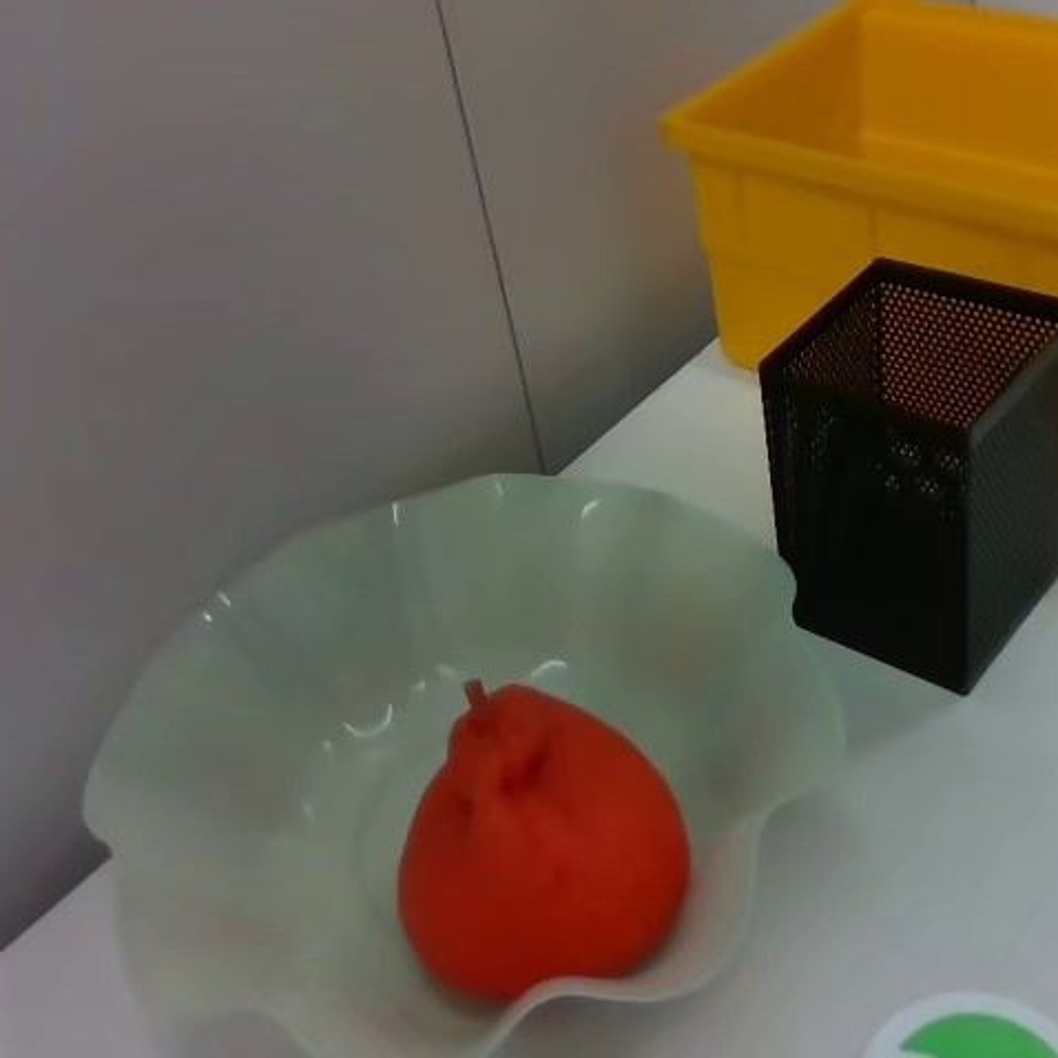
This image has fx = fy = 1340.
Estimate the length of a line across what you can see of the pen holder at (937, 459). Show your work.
True size ≈ 12.8 cm
Opposite edges: (894, 666), (927, 269)
Size in the image = √((927 − 894)² + (666 − 269)²) = 398 px
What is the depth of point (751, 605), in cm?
41.4
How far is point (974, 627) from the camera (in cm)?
41.9
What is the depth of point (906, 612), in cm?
42.6
